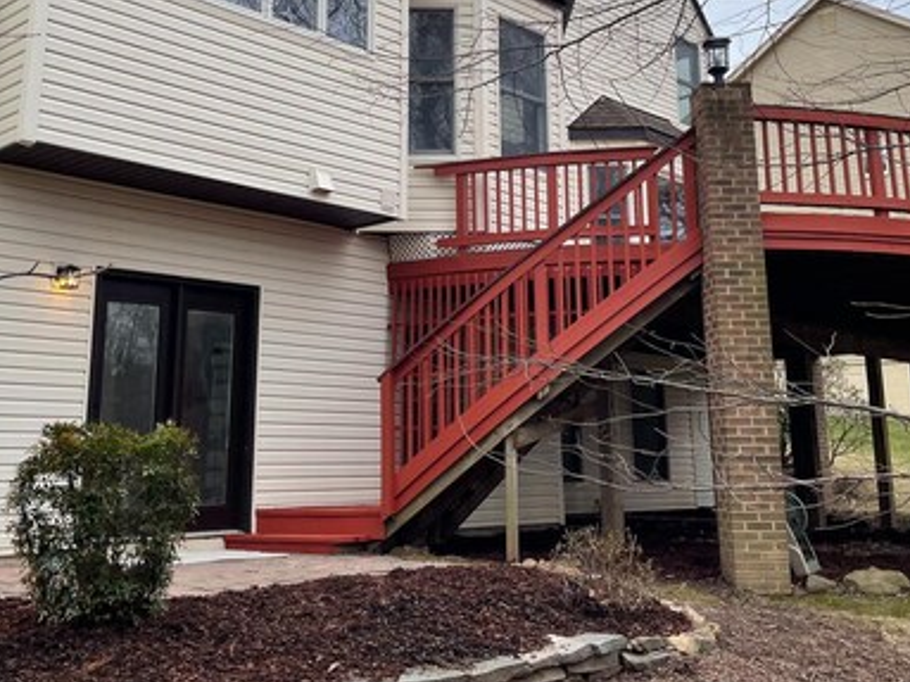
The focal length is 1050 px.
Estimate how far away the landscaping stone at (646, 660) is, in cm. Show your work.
Edges: (621, 657), (677, 658)
True size ~ 27.2 cm
Size in the image = sqrt((677 - 621)**2 + (658 - 657)**2) = 56 px
Distance from the camera = focal length * true size / size in the image = 1050 * 27.2 / 56 = 510.0 cm
